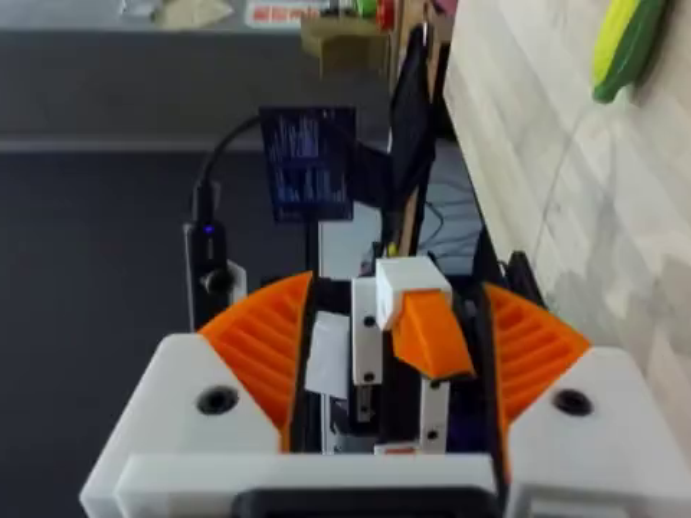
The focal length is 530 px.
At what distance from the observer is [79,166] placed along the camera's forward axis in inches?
133.78

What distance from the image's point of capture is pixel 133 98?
3.444 m

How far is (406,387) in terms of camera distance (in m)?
0.351

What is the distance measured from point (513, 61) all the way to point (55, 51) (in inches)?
140.15

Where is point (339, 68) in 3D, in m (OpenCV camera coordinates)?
(-0.030, -0.967, 2.662)

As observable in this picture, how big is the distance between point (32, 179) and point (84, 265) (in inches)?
34.65

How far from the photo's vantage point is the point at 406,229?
191.7cm

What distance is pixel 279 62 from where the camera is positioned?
339.4 centimetres

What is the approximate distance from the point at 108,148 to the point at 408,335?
3695 millimetres

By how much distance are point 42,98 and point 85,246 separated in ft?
3.918

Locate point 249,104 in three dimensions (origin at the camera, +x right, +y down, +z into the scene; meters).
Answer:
(-0.617, -1.009, 3.463)

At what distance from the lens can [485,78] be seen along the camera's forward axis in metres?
0.671

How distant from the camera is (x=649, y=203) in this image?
0.336 metres

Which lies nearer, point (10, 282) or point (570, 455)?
point (570, 455)

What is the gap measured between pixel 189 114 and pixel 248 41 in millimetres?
605

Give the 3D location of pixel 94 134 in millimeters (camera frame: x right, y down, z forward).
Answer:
(-1612, -806, 3503)

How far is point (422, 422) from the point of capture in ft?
1.155

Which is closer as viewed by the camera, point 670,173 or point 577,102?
point 670,173

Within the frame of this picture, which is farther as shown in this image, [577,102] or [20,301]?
[20,301]

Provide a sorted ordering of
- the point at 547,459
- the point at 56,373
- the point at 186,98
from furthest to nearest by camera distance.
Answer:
the point at 186,98
the point at 56,373
the point at 547,459

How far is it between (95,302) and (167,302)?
0.334 meters

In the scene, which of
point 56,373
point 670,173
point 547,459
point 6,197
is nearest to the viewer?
point 547,459

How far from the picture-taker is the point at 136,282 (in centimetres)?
275.1
